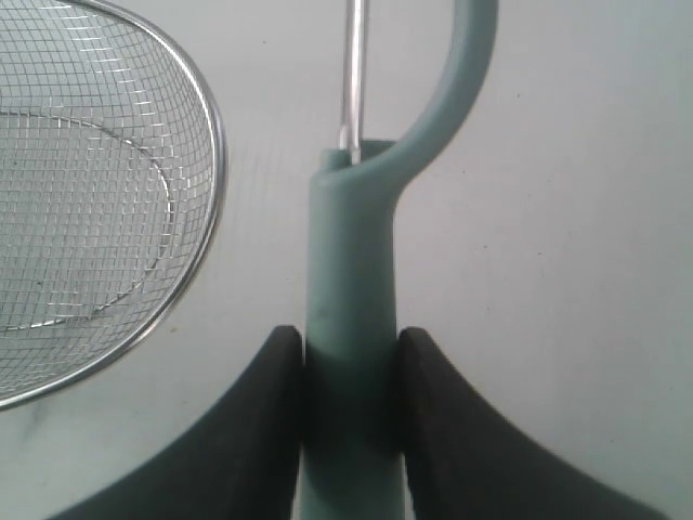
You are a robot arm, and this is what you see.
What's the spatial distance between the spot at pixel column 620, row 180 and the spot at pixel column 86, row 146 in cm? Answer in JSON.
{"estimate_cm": 29.9}

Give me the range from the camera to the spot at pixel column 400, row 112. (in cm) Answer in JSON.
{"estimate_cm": 30.7}

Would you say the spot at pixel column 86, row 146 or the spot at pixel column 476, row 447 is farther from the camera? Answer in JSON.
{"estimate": "spot at pixel column 86, row 146"}

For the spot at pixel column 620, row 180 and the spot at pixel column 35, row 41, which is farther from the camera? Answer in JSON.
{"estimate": "spot at pixel column 35, row 41"}

